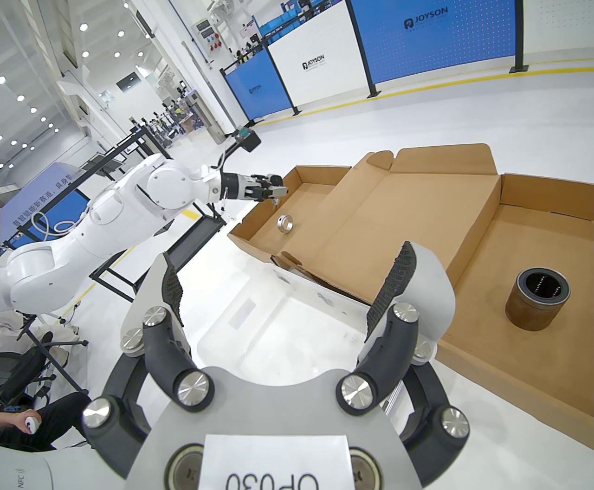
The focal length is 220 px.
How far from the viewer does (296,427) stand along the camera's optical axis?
2.08 inches

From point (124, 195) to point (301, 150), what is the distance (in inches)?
101.14

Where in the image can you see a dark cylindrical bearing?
[535,299]

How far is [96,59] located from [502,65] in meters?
6.203

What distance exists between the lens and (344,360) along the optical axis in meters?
0.348

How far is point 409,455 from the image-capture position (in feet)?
0.185

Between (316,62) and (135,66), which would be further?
(135,66)

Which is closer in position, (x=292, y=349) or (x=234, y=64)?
(x=292, y=349)

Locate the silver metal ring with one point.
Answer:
(283, 223)

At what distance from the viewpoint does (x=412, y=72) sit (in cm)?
227.0

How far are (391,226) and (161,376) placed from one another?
16.53 inches

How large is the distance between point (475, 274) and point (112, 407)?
1.437 ft

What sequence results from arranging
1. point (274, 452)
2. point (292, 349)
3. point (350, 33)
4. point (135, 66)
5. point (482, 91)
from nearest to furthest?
1. point (274, 452)
2. point (292, 349)
3. point (482, 91)
4. point (350, 33)
5. point (135, 66)

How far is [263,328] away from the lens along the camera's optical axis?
1.495 feet

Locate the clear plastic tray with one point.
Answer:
(279,324)

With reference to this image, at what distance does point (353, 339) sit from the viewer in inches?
14.20

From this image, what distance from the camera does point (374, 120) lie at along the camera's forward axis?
2.284 metres

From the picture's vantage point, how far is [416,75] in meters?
2.295

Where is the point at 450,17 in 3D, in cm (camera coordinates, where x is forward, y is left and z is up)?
(172.0, -149.7, 197.9)

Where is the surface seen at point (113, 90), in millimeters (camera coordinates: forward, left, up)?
(4197, 3301, 2953)
